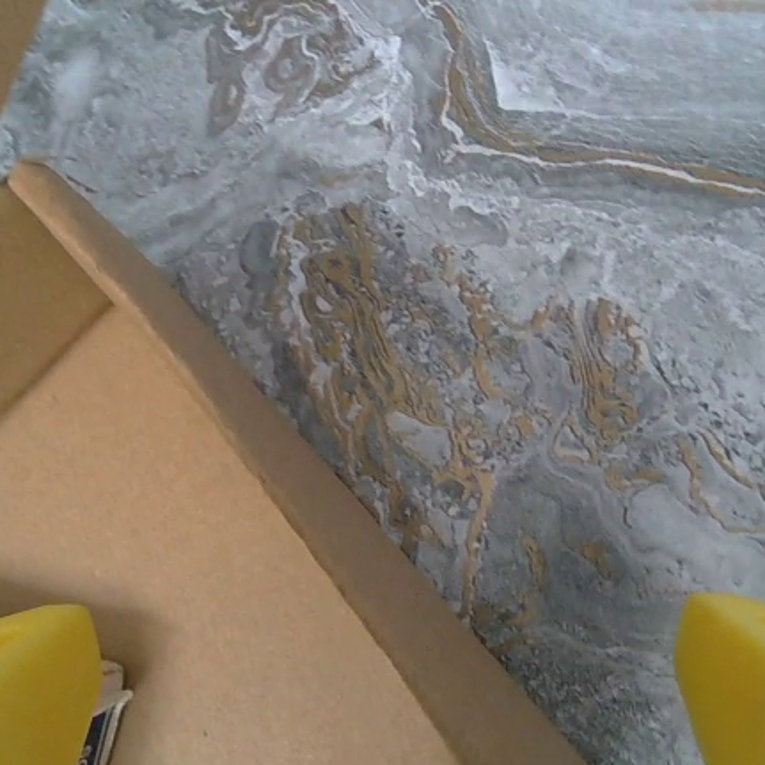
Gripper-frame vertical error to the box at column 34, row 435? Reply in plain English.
The gripper should go 0.9 in down.
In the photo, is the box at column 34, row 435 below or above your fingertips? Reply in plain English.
In the photo, the box at column 34, row 435 is above the fingertips.
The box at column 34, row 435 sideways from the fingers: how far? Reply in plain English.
Approximately 3.6 in to the left.
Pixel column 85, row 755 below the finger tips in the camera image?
Yes.
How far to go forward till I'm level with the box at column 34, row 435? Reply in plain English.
Something like 3.5 in.
